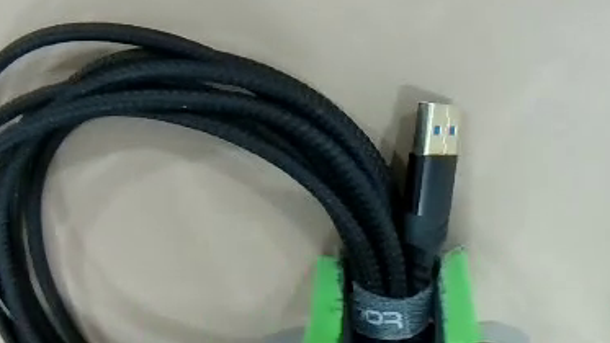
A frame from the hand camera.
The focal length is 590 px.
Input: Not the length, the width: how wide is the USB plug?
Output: 1 centimetre
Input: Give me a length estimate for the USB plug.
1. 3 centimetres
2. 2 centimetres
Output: 1
